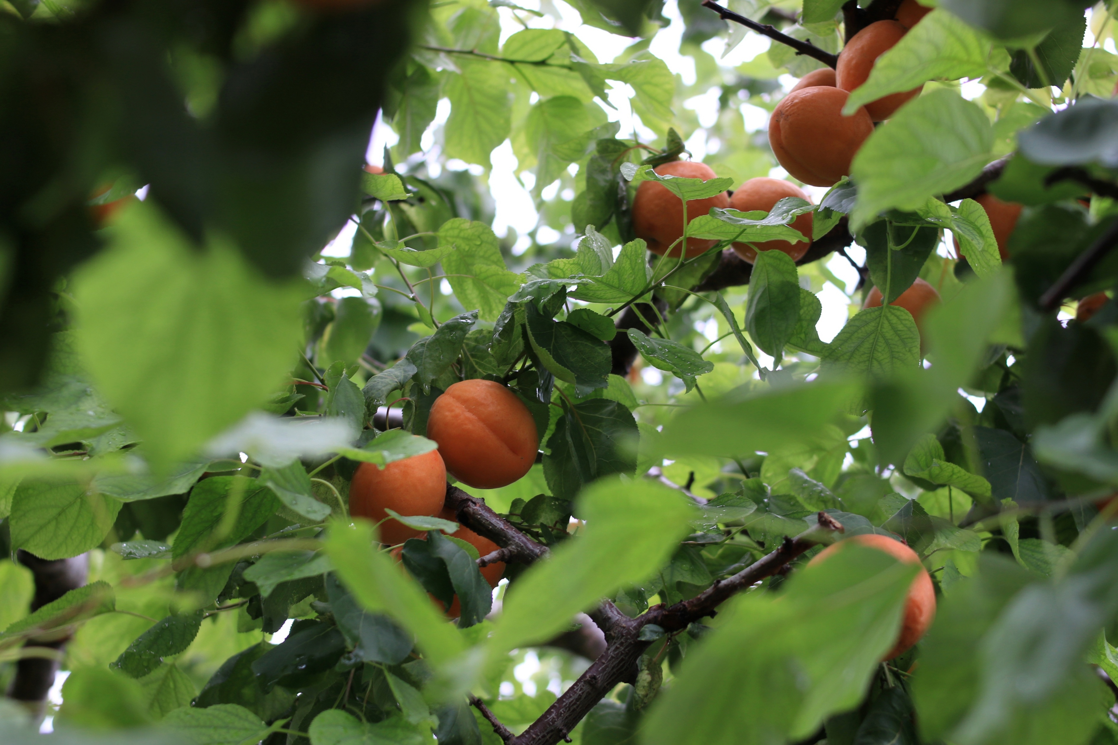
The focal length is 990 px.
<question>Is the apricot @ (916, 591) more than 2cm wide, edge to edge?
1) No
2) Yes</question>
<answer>2)</answer>
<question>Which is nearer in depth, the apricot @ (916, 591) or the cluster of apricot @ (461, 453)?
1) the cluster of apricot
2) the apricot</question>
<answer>2)</answer>
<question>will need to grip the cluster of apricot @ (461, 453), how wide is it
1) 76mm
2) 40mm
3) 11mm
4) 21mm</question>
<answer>1)</answer>
